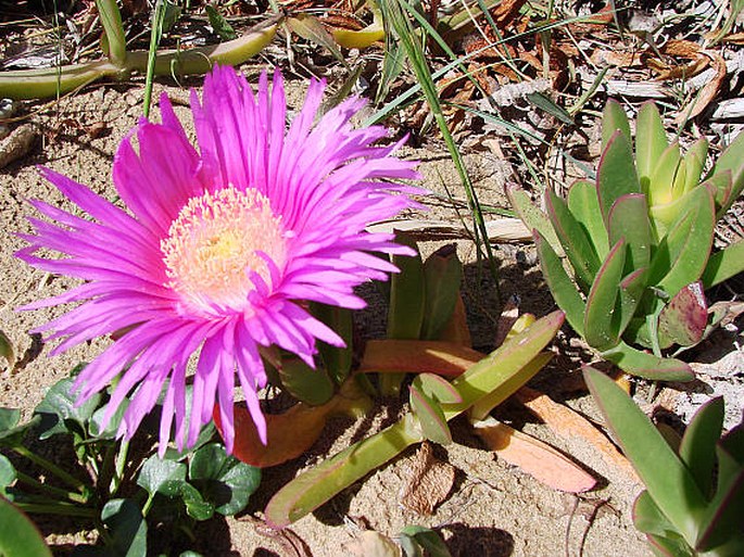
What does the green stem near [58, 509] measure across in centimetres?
0.3 cm
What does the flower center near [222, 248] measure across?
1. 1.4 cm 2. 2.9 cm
2
